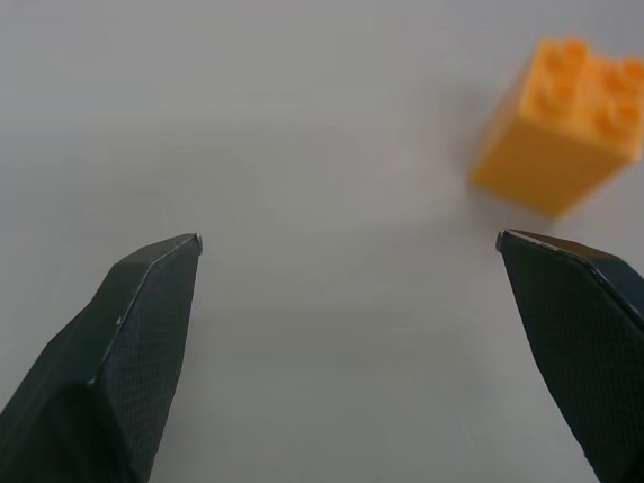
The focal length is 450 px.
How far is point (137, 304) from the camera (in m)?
0.066
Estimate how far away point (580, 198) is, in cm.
12.2
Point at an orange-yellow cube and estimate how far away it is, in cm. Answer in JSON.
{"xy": [565, 128], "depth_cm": 11.0}
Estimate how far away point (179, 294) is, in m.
0.084
